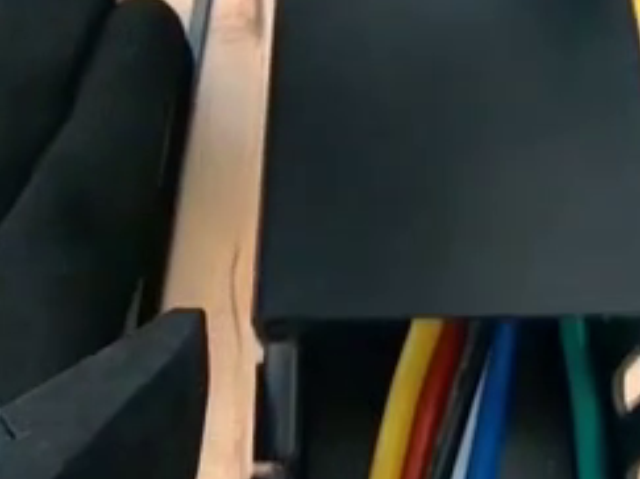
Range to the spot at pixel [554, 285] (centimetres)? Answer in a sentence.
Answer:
The distance from the camera to the spot at pixel [554, 285] is 9.5 centimetres.
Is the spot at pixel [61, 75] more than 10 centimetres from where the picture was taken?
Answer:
Yes
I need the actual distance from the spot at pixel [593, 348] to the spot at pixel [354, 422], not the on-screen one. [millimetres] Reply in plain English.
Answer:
Straight-line distance, the spot at pixel [593, 348] to the spot at pixel [354, 422]: 34 millimetres.
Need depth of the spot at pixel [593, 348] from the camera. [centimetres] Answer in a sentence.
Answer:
The spot at pixel [593, 348] sits 11.0 centimetres from the camera.
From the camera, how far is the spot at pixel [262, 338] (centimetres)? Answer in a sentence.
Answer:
The spot at pixel [262, 338] has a depth from the camera of 9.7 centimetres.
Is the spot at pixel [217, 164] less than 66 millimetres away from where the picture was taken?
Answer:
No
